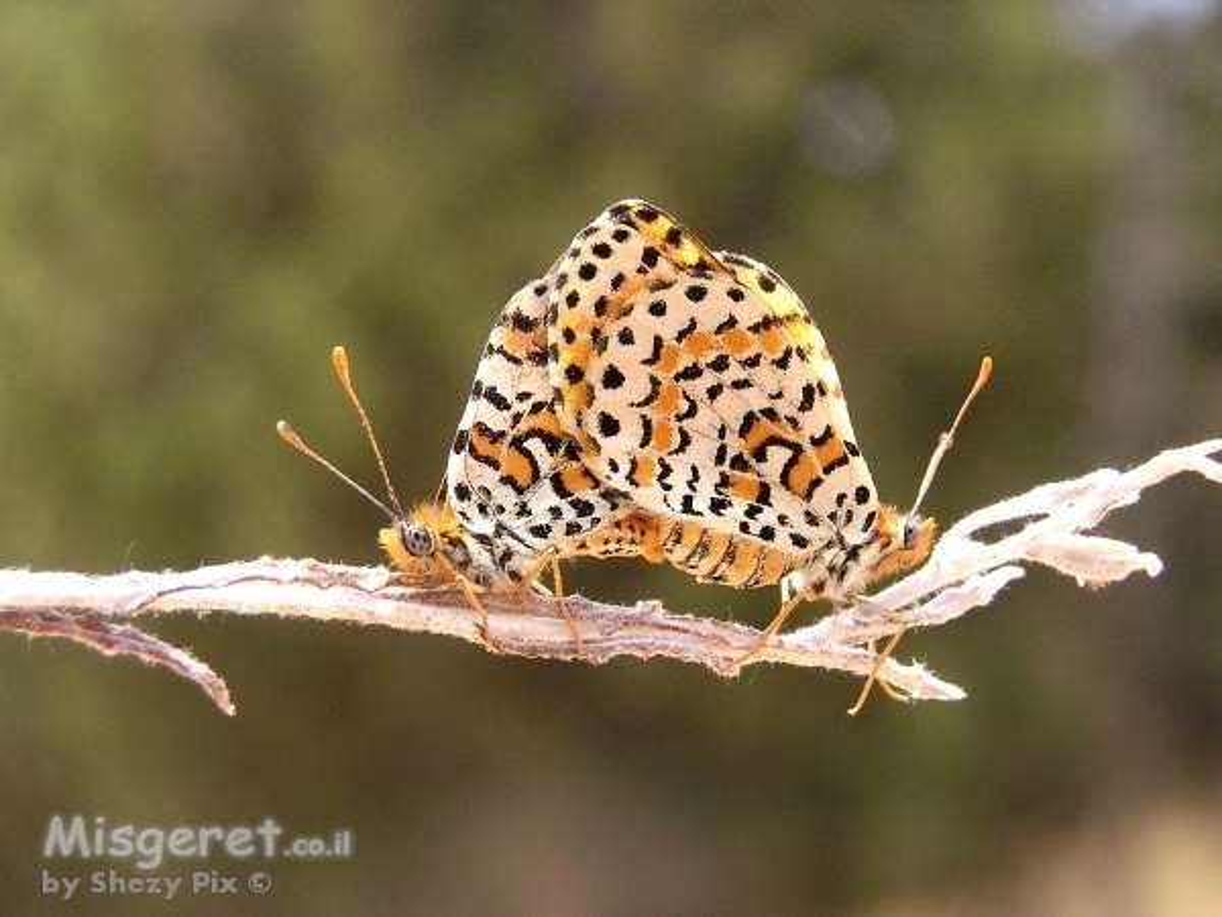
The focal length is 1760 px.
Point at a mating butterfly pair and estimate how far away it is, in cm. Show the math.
Position in the image: (654, 433)
Opposite edges: (282, 426), (948, 439)
Apparent size = √((948 − 282)² + (439 − 426)²) = 666 px
Physical size ≈ 3.2 cm
Distance = focal length × physical size ÷ apparent size = 1760 × 3.2 ÷ 666 = 8.5 cm
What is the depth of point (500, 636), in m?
0.08
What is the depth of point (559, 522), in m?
0.09
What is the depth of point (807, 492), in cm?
8.3
